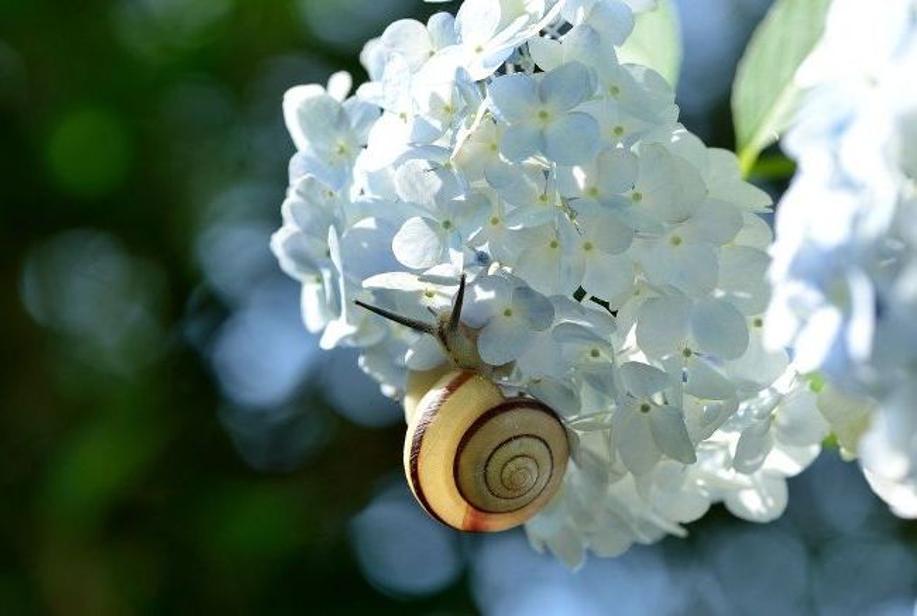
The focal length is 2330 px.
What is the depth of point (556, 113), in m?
0.426
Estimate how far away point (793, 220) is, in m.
0.373
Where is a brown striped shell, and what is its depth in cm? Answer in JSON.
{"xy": [480, 451], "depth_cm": 45.5}
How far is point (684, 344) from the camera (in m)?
0.447
